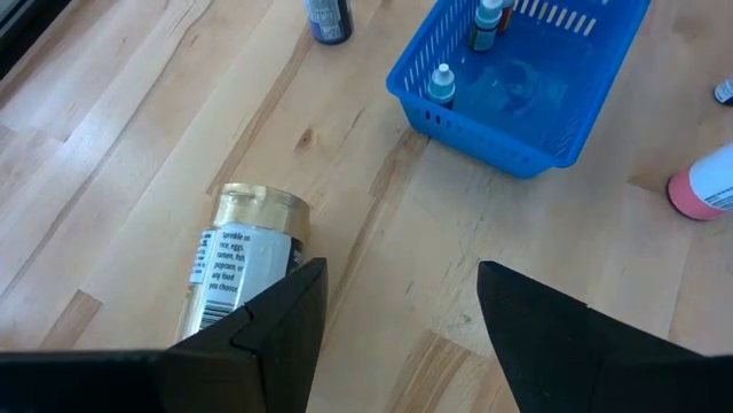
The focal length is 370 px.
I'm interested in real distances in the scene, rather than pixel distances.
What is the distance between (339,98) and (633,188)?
0.21 m

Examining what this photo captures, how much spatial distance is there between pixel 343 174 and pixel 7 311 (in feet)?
0.82

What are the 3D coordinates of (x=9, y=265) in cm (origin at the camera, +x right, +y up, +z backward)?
(-25.8, -4.0, -26.3)

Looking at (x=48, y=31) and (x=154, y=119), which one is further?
(x=48, y=31)

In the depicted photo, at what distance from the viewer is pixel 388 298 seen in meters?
0.23

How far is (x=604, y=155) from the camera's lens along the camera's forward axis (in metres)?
0.25

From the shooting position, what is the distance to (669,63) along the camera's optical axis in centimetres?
26.8

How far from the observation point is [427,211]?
9.81 inches

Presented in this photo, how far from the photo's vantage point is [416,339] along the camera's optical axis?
8.85 inches

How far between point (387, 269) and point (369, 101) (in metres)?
0.13

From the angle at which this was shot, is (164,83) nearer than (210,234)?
No

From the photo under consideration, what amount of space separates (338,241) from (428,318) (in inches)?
2.99

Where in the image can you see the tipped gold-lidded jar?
[244,258]

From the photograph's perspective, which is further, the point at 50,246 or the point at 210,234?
the point at 50,246

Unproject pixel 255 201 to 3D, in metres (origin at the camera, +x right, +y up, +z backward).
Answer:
(-0.062, 0.005, -0.201)

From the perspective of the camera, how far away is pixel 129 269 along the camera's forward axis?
25.5 cm

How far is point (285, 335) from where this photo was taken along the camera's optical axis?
0.228 feet

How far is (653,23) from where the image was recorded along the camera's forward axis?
28.0 cm
